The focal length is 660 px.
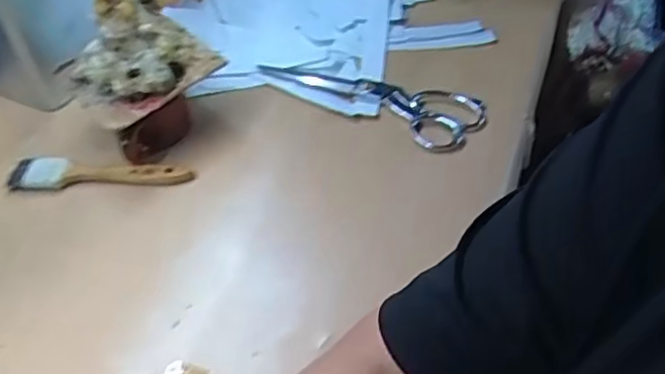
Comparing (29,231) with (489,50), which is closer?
(29,231)

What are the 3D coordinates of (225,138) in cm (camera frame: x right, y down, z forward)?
(-10.5, -4.7, 64.9)

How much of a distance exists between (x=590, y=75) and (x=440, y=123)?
0.872 ft

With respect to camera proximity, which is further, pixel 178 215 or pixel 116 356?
pixel 178 215

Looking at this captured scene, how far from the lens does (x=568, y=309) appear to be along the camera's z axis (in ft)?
0.801

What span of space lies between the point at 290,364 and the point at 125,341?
0.131 metres

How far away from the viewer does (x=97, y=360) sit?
51.2 centimetres

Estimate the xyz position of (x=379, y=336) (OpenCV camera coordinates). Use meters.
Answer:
(0.021, 0.066, 0.293)

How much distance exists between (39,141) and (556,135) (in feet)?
1.957

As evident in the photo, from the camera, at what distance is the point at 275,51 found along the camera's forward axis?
726mm

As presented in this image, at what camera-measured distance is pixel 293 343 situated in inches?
20.20

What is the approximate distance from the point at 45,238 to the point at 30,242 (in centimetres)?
1.3

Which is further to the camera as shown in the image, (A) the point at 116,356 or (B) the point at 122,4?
(B) the point at 122,4

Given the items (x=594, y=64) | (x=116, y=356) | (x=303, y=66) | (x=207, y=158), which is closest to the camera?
(x=116, y=356)

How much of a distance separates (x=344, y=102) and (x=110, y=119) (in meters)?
0.231

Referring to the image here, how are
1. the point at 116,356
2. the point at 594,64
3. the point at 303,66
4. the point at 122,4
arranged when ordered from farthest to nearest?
the point at 594,64 → the point at 303,66 → the point at 122,4 → the point at 116,356

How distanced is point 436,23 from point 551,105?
18.1 cm

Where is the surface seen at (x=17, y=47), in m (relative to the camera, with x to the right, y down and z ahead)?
(-0.308, -0.137, 0.645)

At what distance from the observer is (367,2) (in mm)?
784

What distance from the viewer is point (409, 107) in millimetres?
673

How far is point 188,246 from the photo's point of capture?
22.96 inches

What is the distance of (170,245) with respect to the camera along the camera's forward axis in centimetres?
57.8

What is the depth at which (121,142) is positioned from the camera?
0.607 meters
